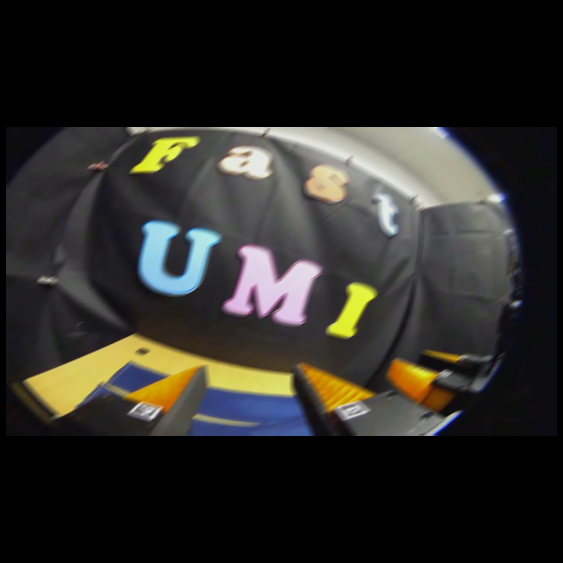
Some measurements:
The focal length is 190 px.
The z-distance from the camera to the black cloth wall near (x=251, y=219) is 68.2 cm.
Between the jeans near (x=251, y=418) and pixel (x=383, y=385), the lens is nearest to the jeans near (x=251, y=418).
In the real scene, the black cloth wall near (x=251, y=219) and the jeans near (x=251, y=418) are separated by 82.3 cm, point to point.
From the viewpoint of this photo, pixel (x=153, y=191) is 55.6 cm away.
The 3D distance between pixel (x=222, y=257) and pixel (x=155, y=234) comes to 31.5 cm.
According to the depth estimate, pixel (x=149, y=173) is 53.0 cm from the camera.
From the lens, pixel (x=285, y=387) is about 67.9 cm away.
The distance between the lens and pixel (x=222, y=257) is 67.4 cm.
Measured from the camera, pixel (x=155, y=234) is 59.2 cm away.
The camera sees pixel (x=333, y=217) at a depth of 76.6 cm.
